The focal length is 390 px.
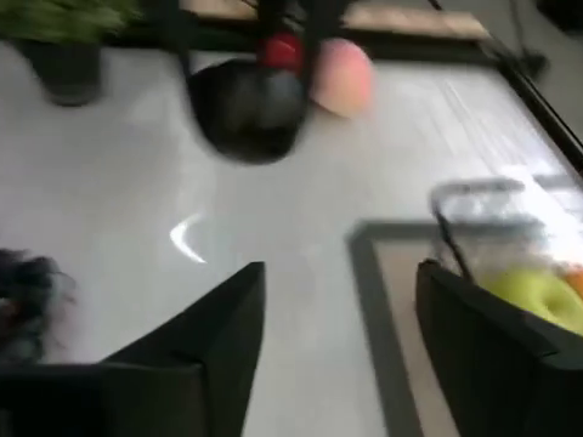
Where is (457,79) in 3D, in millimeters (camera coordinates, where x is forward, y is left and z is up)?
(555, -236, 198)

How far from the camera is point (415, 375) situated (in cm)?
28.6

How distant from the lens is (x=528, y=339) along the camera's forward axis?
0.209 ft

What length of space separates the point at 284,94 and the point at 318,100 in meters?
0.282

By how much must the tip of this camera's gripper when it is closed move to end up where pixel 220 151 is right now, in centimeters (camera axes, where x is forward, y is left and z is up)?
(7.6, 4.9, 4.9)

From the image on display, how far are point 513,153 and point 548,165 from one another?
1.70 inches

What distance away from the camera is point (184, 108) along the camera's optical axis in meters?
0.447

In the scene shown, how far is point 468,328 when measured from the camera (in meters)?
0.077

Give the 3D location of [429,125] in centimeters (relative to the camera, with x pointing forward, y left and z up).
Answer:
(47.9, -16.8, 11.3)

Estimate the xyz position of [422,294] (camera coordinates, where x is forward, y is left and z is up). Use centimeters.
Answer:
(10.0, -3.3, -1.9)

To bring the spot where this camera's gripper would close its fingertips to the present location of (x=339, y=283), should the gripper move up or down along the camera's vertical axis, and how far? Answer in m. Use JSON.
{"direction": "down", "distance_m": 0.035}

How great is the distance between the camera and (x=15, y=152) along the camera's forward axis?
1.244ft

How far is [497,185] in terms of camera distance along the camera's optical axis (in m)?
0.425

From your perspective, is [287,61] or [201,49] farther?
[201,49]

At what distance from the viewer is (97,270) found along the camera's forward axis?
0.314m

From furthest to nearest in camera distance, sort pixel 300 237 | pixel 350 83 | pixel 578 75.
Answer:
pixel 578 75, pixel 350 83, pixel 300 237

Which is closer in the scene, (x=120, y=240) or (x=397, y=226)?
(x=120, y=240)

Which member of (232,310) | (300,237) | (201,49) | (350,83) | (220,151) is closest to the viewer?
(232,310)

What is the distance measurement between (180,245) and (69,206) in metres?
0.103

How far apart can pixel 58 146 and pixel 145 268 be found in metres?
0.169

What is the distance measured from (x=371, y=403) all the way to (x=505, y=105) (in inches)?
17.72

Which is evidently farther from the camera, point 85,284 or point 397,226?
point 397,226

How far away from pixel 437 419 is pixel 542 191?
29.1 cm

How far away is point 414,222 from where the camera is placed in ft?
1.242

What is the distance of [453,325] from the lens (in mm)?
83

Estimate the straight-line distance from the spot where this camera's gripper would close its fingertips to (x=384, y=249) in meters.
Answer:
0.255

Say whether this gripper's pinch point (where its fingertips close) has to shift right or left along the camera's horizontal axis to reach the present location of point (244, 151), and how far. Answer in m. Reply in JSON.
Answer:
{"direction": "left", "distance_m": 0.037}
